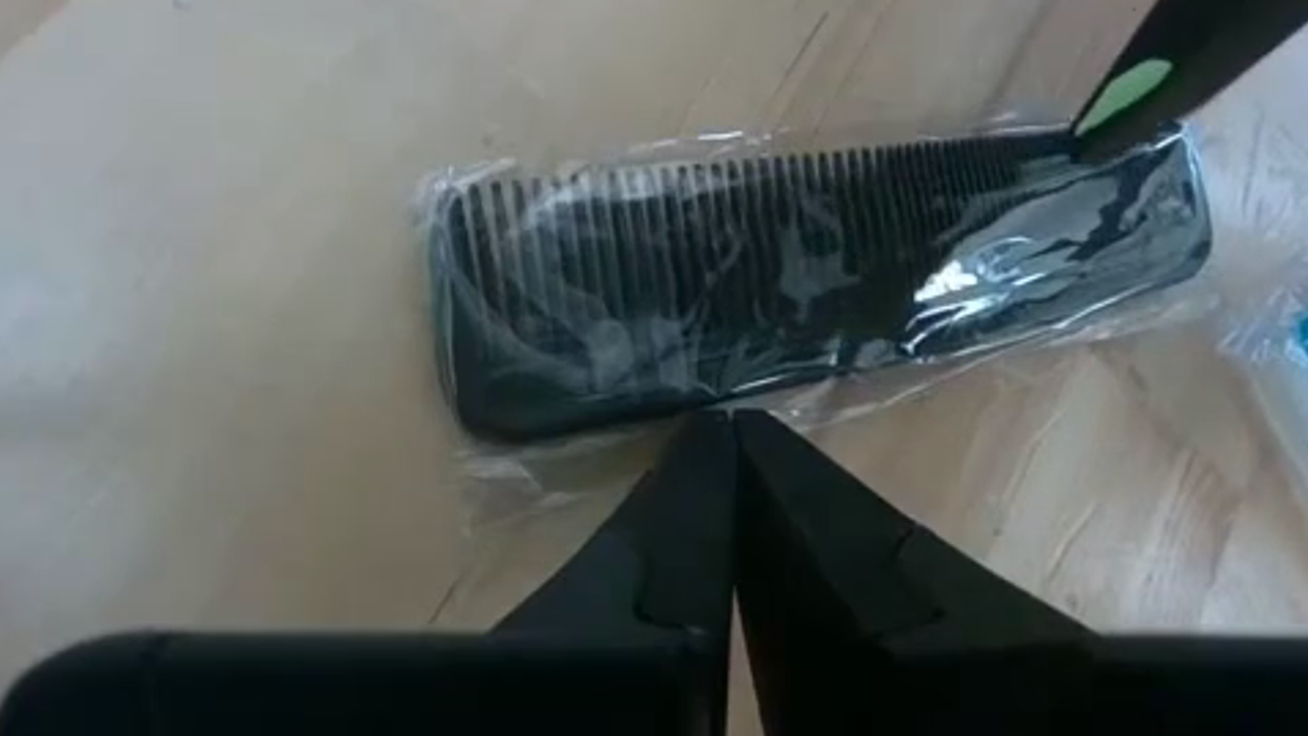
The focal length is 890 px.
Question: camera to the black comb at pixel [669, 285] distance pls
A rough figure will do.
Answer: It's 10 centimeters away.

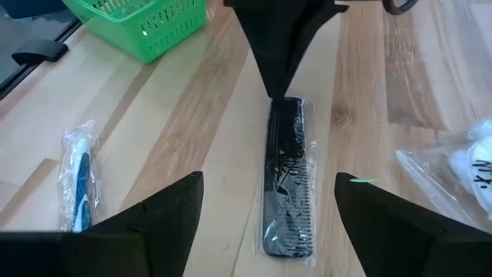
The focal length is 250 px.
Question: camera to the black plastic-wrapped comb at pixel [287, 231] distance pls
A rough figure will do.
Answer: It's 16 centimeters away.

